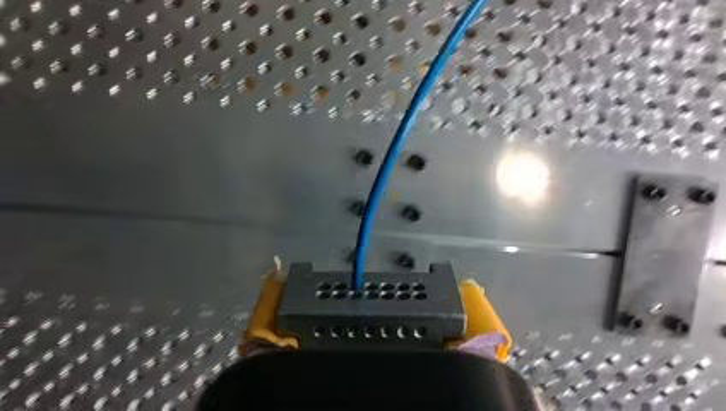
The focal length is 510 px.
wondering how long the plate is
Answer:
95 mm
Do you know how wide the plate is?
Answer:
48 mm
